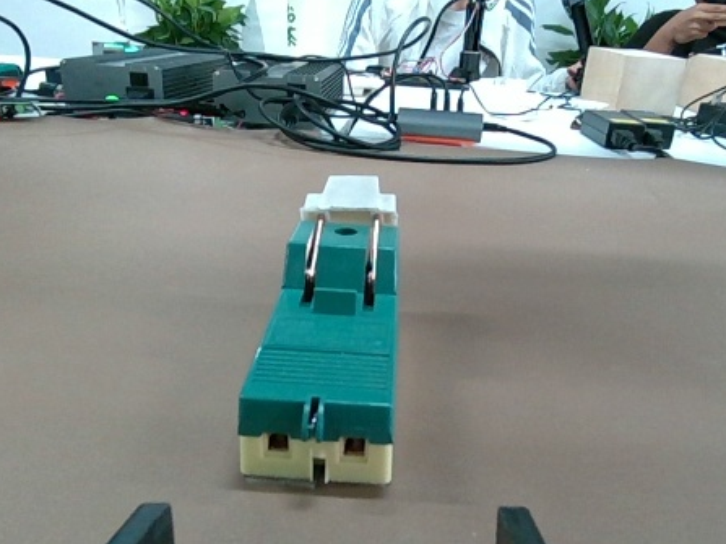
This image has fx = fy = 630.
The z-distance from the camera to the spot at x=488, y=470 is 187 millimeters.
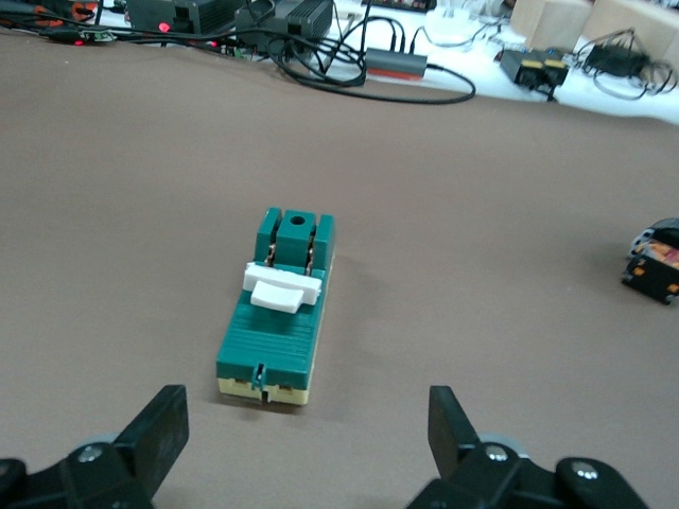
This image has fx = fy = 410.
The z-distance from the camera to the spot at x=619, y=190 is 409 millimeters.
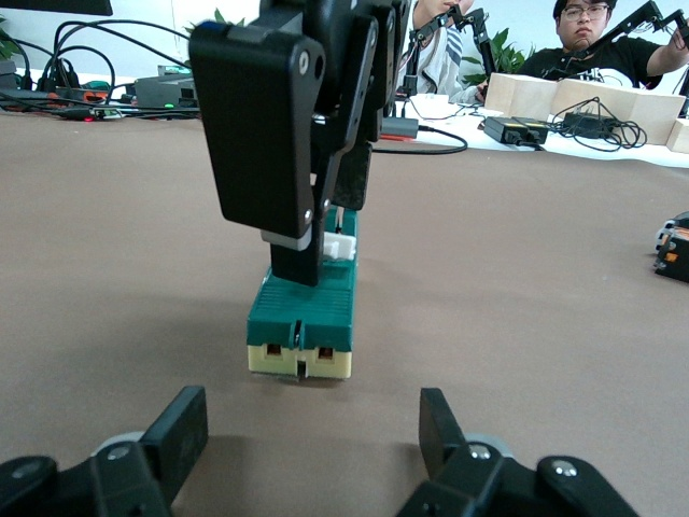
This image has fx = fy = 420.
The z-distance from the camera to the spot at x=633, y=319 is 237 millimeters.
